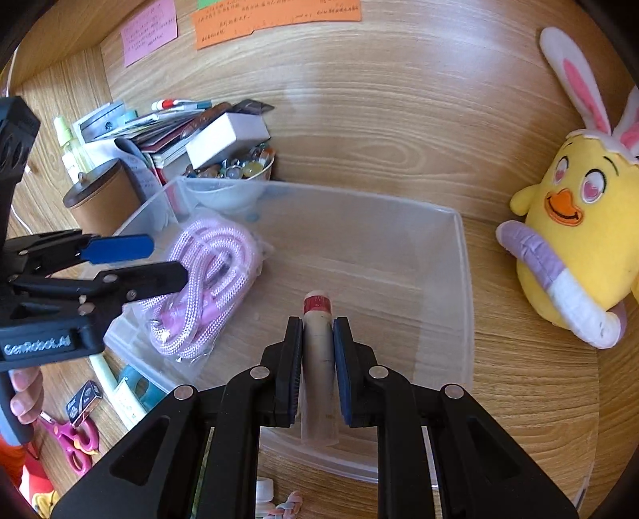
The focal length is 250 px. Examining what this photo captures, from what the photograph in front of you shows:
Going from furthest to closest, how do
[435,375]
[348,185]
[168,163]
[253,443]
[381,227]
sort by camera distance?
1. [348,185]
2. [168,163]
3. [381,227]
4. [435,375]
5. [253,443]

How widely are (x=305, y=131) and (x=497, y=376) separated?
30.8 centimetres

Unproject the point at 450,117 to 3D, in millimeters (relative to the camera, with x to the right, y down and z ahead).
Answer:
(136, -148, 187)

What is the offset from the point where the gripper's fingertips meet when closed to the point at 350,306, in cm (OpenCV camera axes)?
(2.6, -0.5, 6.2)

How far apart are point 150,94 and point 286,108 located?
254 mm

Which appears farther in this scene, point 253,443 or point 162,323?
point 162,323

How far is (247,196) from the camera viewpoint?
20.0cm

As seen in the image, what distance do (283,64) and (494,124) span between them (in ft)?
0.758

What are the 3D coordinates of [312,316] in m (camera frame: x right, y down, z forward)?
(-0.001, 0.025, 0.120)

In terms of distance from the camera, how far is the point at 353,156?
26.2cm

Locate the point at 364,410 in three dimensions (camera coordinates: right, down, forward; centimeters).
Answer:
(1.5, 4.4, 6.4)

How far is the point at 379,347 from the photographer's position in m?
0.166

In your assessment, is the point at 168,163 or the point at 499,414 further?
the point at 168,163

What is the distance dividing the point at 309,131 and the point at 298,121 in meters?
0.018

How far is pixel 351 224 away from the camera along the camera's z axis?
0.185 metres

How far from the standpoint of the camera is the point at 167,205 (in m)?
0.208

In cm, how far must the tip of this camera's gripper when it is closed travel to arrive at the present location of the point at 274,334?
6.1

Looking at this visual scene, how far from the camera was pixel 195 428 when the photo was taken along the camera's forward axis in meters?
0.055

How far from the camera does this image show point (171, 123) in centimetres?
20.9

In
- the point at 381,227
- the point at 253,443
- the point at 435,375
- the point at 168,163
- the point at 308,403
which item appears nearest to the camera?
the point at 253,443

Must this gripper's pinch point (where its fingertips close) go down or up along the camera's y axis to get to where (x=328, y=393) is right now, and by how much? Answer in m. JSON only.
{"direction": "down", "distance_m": 0.019}

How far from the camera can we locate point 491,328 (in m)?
0.162

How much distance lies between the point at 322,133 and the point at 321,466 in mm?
307

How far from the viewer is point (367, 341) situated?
0.170 meters

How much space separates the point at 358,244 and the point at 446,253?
0.240ft

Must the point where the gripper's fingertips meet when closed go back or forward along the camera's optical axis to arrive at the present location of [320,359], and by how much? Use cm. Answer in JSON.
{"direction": "back", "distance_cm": 2.6}

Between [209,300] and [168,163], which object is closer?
[209,300]
